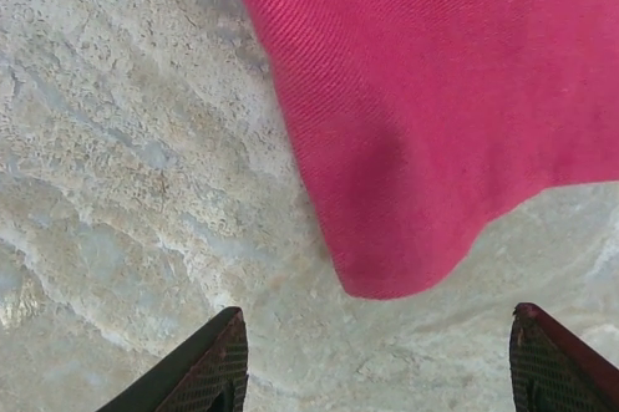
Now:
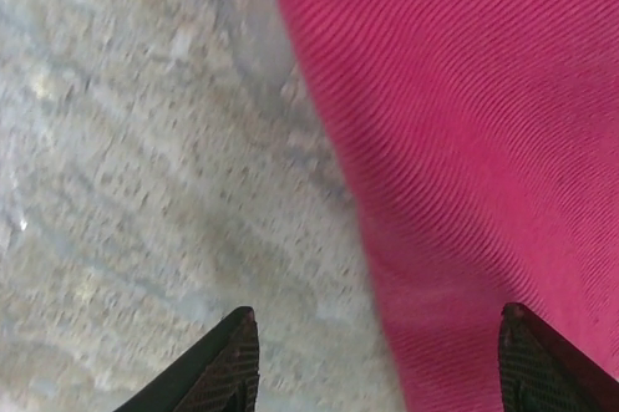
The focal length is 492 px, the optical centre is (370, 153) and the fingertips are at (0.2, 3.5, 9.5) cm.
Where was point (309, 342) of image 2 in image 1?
[245, 192]
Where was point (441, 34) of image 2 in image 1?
out of view
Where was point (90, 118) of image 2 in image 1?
out of view
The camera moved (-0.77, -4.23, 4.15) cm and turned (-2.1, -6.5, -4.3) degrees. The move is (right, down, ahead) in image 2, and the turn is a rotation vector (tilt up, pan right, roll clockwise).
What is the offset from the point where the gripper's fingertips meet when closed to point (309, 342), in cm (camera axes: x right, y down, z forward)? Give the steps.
Match in image 1: (245, 192)
Lens distortion: small
Corrected for the turn = (245, 192) rotated by (2.1, 6.5, 4.3) degrees = (301, 166)
Disparity in y = 166 - 342 = -176 px
Pixels from centre = 166 - 153 = 13 px
Depth = (focal length * move down - pixels from centre * move ahead) / disparity = (492 * (-4.23) - 13 * 4.15) / (-176) = (-2081.16 - 53.95) / (-176) = -2135.11 / (-176) = 12.1 cm
Right of the camera = (x - centre x) * depth / focal length = (309 - 370) * 12.1 / 492 = -1.5 cm
Down from the camera = (y - centre y) * depth / focal length = (342 - 153) * 12.1 / 492 = 4.6 cm
From the fingertips = (right, down, depth) - fingertips = (-1.5, 4.6, 12.1) - (0.2, 3.5, 9.5) = (-1.7, 1.1, 2.6) cm
Would the fingertips close on that exact spot? no
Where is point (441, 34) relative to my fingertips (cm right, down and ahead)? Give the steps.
Match in image 1: out of view, so can't triangulate
Depth by eye: about 9.0 cm
Right of the camera = (x - centre x) * depth / focal length = (441 - 370) * 9.0 / 492 = 1.3 cm
Down from the camera = (y - centre y) * depth / focal length = (34 - 153) * 9.0 / 492 = -2.2 cm
From the fingertips = (right, down, depth) - fingertips = (1.3, -2.2, 9.0) - (0.2, 3.5, 9.5) = (1.1, -5.7, -0.5) cm
Would the fingertips close on that exact spot? no
